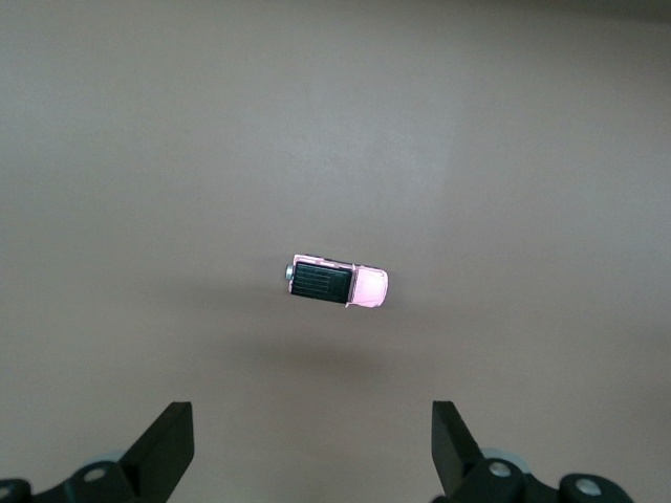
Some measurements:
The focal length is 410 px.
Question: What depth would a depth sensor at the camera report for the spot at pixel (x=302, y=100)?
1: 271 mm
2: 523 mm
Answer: 2

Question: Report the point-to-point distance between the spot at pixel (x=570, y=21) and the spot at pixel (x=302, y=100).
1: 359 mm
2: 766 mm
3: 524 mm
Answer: 1

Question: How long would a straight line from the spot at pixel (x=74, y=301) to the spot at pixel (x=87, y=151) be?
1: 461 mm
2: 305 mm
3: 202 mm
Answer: 3

